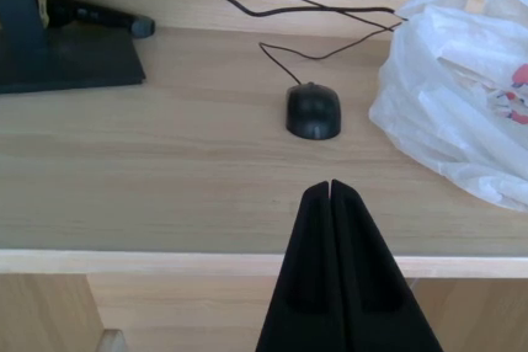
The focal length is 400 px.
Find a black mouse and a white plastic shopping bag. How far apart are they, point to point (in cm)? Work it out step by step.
Black mouse: pixel (314, 102), depth ≈ 37.3 cm
White plastic shopping bag: pixel (507, 105), depth ≈ 46.3 cm
Difference in the image plane ≈ 23.2 cm
Depth difference = 46.3 - 37.3 = 9.0 cm
Total distance = √(difference in the image plane² + depth difference²) = √(23.2² + 9.0²) = 24.9 cm
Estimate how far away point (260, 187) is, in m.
0.293
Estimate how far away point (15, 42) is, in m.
0.455
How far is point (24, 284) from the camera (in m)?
0.686
